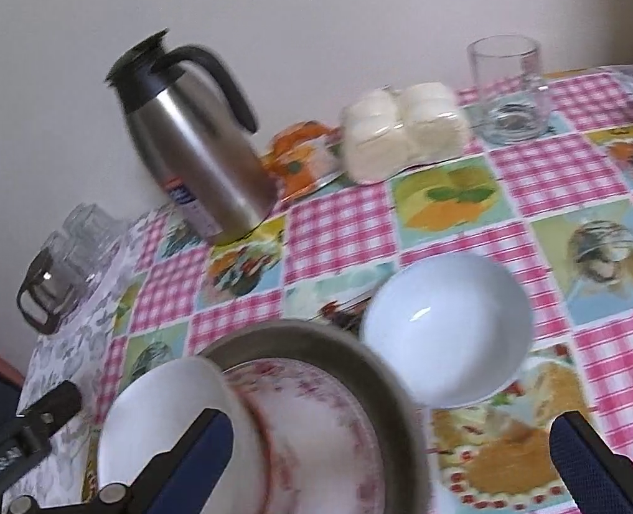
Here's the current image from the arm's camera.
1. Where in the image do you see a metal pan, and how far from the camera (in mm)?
[381, 391], 213 mm
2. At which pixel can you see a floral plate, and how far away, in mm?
[332, 453], 227 mm
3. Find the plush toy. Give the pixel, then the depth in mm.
I don't see any plush toy in this image.
